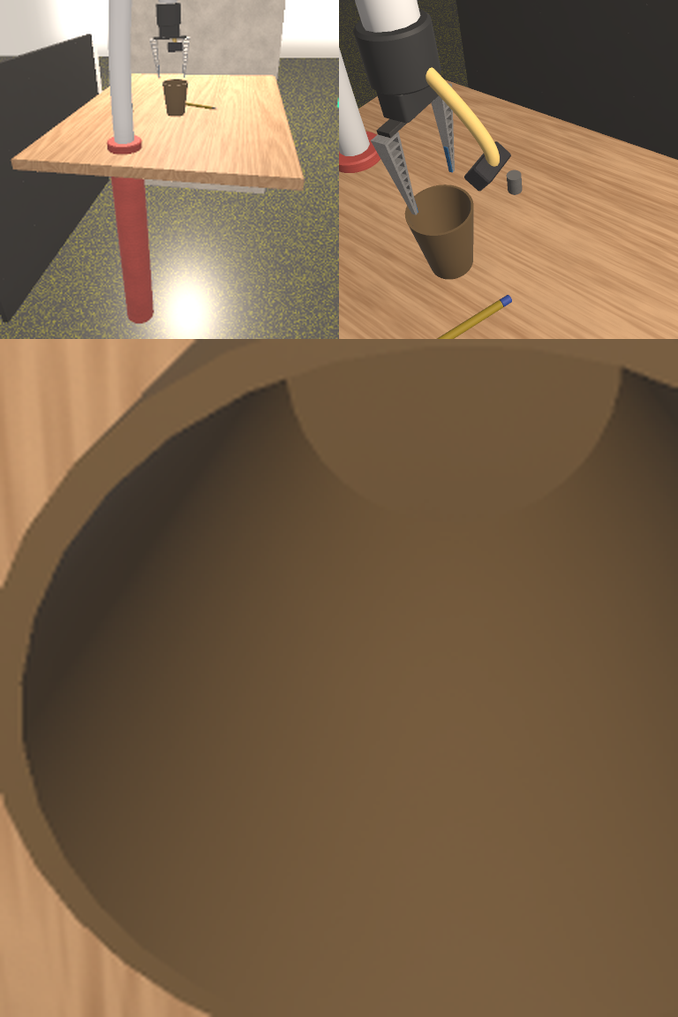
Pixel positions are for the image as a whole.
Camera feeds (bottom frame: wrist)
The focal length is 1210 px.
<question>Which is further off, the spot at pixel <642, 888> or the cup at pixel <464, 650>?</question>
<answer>The cup at pixel <464, 650> is further.</answer>
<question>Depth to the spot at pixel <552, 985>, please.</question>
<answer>12.9 cm or so.</answer>
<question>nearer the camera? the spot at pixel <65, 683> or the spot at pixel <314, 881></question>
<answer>The spot at pixel <65, 683> is the nearer one.</answer>
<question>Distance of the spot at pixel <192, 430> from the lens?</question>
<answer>It's roughly 13.8 cm from the lens.</answer>
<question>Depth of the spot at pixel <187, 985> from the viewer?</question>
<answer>12.2 cm.</answer>
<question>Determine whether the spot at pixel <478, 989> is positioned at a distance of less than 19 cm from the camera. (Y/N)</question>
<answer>Y</answer>
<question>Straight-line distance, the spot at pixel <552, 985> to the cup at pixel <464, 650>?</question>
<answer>Just about 6.0 cm.</answer>
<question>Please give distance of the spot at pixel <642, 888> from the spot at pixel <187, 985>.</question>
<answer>Estimated: 5.1 cm.</answer>
